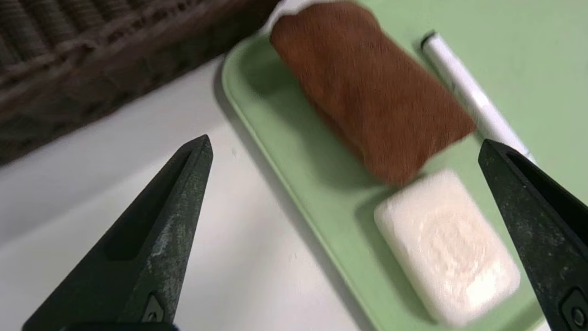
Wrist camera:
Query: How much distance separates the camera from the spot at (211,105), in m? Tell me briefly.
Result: The spot at (211,105) sits 0.265 m from the camera.
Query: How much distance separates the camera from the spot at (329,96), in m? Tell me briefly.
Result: The spot at (329,96) sits 0.213 m from the camera.
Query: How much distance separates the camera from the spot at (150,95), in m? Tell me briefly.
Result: The spot at (150,95) sits 0.267 m from the camera.
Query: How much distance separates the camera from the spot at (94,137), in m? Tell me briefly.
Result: The spot at (94,137) sits 0.256 m from the camera.
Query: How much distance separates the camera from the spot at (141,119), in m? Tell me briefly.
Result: The spot at (141,119) sits 0.261 m from the camera.
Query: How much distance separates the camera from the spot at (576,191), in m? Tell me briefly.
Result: The spot at (576,191) sits 0.251 m from the camera.
